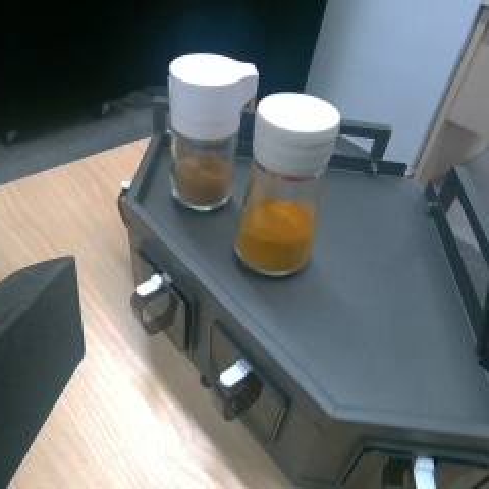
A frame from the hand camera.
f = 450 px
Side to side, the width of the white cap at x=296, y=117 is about 5.7 cm.
